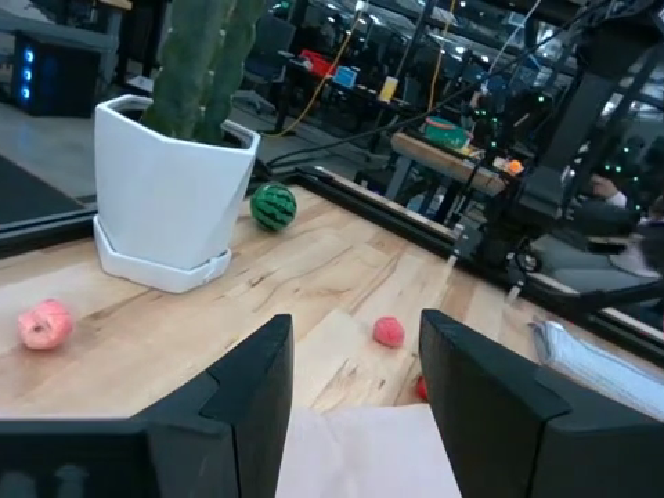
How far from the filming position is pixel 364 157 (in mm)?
3938

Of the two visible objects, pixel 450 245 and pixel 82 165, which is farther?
pixel 82 165

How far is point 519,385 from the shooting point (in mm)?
69

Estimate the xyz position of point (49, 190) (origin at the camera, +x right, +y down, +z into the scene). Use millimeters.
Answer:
(-1319, -274, 2019)

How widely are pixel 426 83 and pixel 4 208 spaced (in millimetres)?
3140

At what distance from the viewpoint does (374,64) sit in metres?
4.023

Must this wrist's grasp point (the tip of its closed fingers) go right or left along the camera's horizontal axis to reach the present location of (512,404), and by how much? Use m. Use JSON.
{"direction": "right", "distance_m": 0.021}

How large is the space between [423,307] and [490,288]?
19.4 centimetres

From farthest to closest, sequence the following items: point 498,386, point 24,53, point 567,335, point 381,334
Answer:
1. point 24,53
2. point 567,335
3. point 381,334
4. point 498,386

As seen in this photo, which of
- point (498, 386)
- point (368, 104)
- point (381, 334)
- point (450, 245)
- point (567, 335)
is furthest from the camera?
point (368, 104)

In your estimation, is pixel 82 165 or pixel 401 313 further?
pixel 82 165

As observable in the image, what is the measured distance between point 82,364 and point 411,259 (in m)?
0.506

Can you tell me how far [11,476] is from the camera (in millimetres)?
35

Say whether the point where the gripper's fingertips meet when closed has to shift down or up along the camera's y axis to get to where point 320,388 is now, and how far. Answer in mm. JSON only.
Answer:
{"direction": "down", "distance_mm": 93}

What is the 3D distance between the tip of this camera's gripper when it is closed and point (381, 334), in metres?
0.353

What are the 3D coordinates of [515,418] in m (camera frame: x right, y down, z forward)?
(0.026, 0.024, 0.065)

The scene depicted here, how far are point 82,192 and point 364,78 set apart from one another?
2625 mm

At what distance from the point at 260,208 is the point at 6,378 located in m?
0.357

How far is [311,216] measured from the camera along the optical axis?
0.704 metres

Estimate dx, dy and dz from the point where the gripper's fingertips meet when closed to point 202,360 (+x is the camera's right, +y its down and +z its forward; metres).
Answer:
(-0.106, 0.066, 0.231)

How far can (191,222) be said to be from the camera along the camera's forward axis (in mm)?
373

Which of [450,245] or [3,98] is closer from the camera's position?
[450,245]

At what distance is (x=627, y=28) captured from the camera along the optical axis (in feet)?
1.970

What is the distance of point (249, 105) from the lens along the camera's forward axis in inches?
179.85

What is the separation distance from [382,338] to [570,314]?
1.355 feet

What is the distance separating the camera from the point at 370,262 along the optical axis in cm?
63.1

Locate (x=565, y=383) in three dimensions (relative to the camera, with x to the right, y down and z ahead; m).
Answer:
(0.036, 0.021, 0.069)
